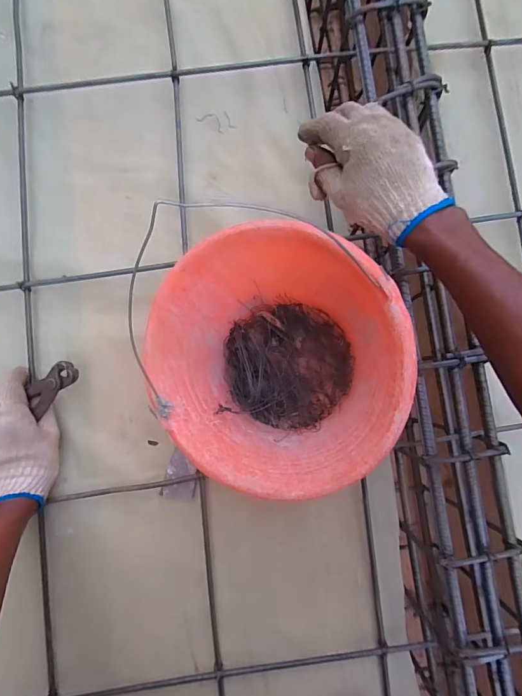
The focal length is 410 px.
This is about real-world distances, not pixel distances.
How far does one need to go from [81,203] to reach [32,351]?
20.4cm

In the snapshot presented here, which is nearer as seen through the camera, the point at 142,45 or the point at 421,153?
the point at 421,153

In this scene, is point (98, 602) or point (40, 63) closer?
point (98, 602)

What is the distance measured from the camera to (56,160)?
0.546 meters

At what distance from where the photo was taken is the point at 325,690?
1.595 ft

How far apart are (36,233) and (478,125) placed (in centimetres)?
59.0

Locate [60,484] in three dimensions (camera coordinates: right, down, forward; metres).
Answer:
(-0.245, 0.167, 0.498)

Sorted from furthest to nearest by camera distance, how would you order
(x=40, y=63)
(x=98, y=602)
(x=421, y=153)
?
(x=40, y=63) > (x=98, y=602) > (x=421, y=153)

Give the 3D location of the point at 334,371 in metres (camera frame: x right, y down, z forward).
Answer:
(0.090, 0.029, 0.505)

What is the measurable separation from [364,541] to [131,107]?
2.049 ft

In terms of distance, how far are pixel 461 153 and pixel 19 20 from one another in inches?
23.84

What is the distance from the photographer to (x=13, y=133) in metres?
0.534

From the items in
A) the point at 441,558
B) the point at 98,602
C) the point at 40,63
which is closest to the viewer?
the point at 441,558

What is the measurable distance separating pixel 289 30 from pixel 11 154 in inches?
15.61

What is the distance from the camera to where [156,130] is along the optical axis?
1.828 feet

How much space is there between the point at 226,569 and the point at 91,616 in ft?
0.555

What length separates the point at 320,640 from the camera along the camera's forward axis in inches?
19.41

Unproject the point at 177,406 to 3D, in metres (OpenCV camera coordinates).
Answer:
(-0.080, 0.057, 0.395)

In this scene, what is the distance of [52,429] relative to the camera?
486 mm

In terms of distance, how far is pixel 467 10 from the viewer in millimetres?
553

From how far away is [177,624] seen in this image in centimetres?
48.7

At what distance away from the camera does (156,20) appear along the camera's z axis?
577mm

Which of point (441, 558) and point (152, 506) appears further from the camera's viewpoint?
point (152, 506)
